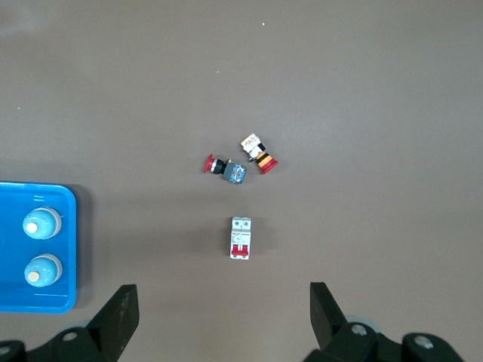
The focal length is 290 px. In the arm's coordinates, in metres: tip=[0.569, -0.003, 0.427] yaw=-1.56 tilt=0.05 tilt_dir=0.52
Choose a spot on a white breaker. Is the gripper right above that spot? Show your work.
White breaker: pixel (241, 238)
Going straight down, the gripper lands at: (241, 196)
Gap right in the image: about 0.001 m
Gap up in the image: about -0.070 m
Image right, in the arm's axes = (cos(yaw), sin(yaw)) = (cos(-1.56), sin(-1.56)) = (0.011, -1.000)
Image up, in the arm's axes = (-sin(yaw), cos(yaw)) = (1.000, 0.011)
Move = gap right * image right + gap up * image up = 0.001 * (0.011, -1.000) + (-0.070) * (1.000, 0.011) = (-0.070, -0.002) m
New position = tip + move = (0.569, -0.003) + (-0.070, -0.002) = (0.499, -0.005) m
Distance to move = sqrt((-0.070)^2 + (-0.002)^2) = 0.070 m
Lined up (within 0.02 m)? 0.070 >= 0.02, so no
